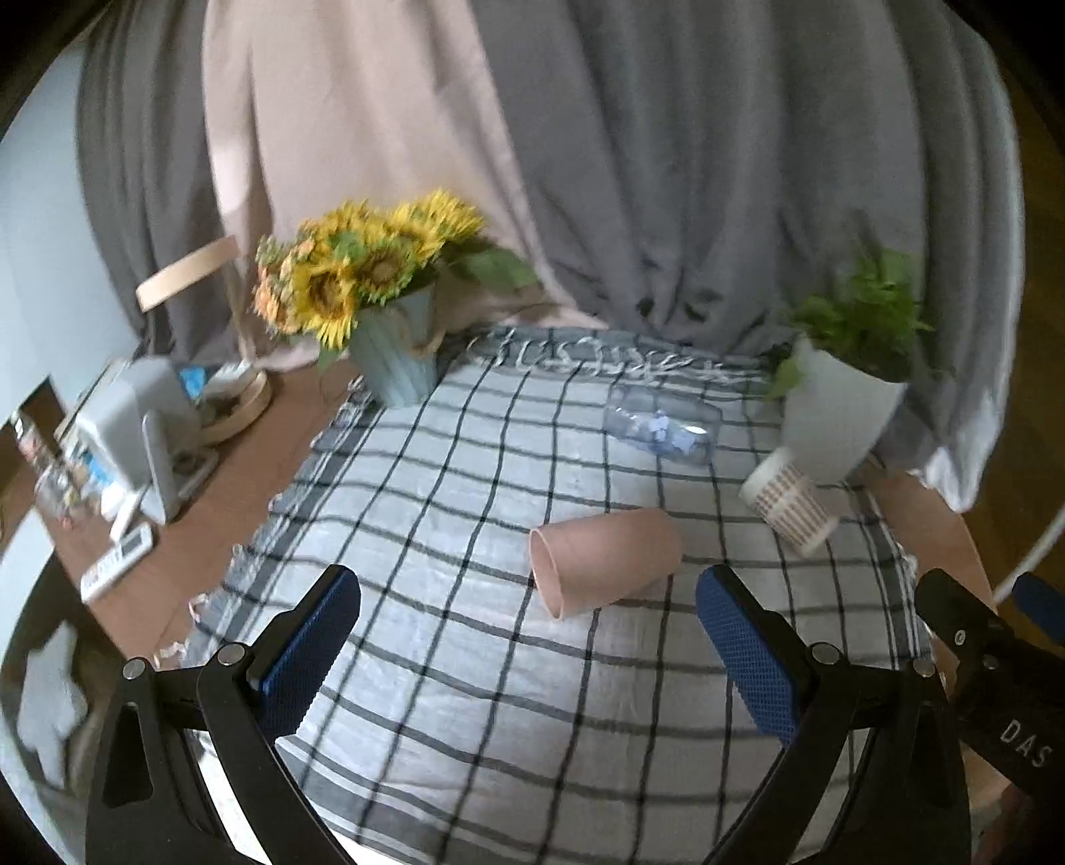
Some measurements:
the pink cup at [590, 563] end-to-end length = 4.7 inches
